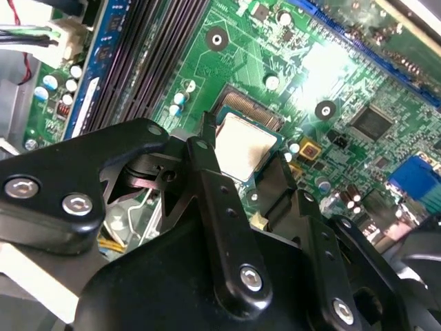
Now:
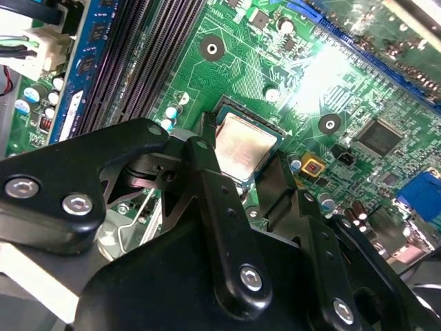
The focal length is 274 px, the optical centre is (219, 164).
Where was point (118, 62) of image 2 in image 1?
[130, 52]
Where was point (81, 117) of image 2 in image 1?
[95, 103]
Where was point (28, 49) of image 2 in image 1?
[50, 39]
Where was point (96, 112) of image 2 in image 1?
[109, 99]
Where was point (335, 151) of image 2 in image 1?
[331, 135]
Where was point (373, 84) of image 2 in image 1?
[365, 72]
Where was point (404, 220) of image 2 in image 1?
[396, 203]
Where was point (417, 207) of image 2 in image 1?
[407, 188]
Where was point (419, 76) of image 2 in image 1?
[403, 61]
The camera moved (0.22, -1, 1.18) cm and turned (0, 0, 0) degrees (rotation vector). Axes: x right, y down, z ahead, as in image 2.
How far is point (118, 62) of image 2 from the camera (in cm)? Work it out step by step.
Match in image 1: (130, 52)
Lens distortion: small
With the camera's turn undone = (130, 52) rotated by (0, 0, 0) degrees = (130, 52)
Disparity in x = 130 - 118 = 12 px
Pixels from centre = 130 - 219 = -89 px
Depth = (focal length * move right - pixels from centre * move ahead) / disparity = (274 * 0.22 - (-89) * 1.18) / 12 = (60.28 - (-105.02)) / 12 = 165.3 / 12 = 13.8 cm
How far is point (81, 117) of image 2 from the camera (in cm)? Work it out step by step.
Match in image 1: (95, 103)
Lens distortion: small
With the camera's turn undone = (95, 103) rotated by (0, 0, 0) degrees = (95, 103)
Disparity in x = 95 - 81 = 14 px
Pixels from centre = 95 - 219 = -124 px
Depth = (focal length * move right - pixels from centre * move ahead) / disparity = (274 * 0.22 - (-124) * 1.18) / 14 = (60.28 - (-146.32)) / 14 = 206.6 / 14 = 14.8 cm
